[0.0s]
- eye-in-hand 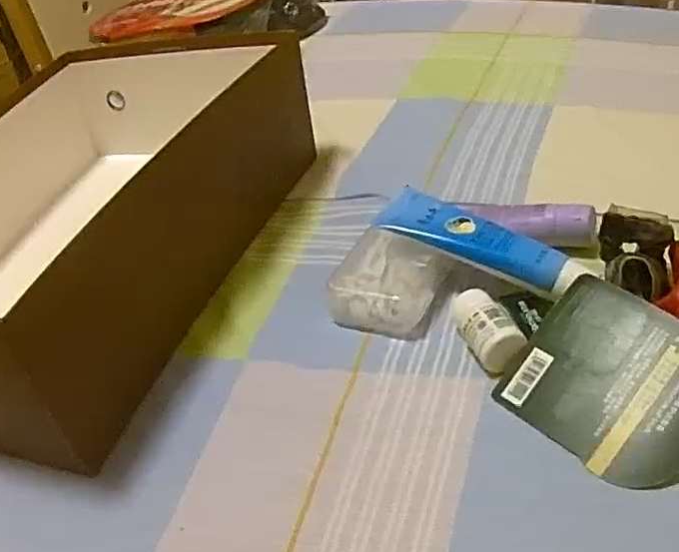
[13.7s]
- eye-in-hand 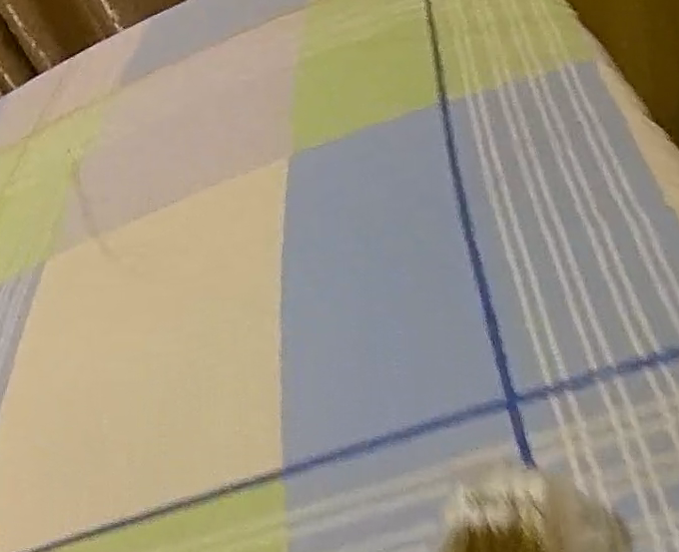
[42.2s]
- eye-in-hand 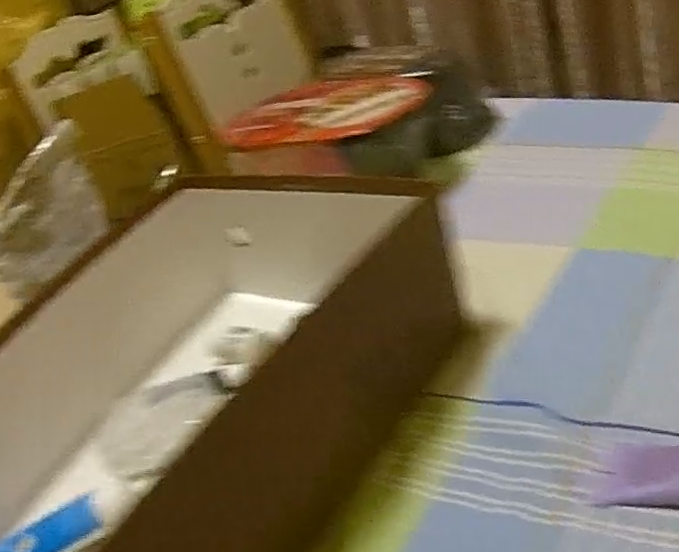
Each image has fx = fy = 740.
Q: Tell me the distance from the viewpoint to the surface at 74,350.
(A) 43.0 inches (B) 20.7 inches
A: B
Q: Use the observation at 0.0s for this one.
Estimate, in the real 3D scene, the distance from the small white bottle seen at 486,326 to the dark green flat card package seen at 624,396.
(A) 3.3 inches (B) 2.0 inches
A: A
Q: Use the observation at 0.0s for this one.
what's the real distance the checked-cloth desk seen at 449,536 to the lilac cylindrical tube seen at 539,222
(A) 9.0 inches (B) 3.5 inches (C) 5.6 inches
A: A
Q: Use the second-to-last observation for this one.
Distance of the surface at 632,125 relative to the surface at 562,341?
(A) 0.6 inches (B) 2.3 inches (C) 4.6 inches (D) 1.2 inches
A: C
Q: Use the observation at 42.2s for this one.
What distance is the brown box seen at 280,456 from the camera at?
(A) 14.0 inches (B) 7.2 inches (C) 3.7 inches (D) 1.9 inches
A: A
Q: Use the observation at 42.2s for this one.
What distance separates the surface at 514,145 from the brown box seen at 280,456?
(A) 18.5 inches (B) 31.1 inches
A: A
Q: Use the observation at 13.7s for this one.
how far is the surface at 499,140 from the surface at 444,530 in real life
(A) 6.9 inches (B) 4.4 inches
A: A
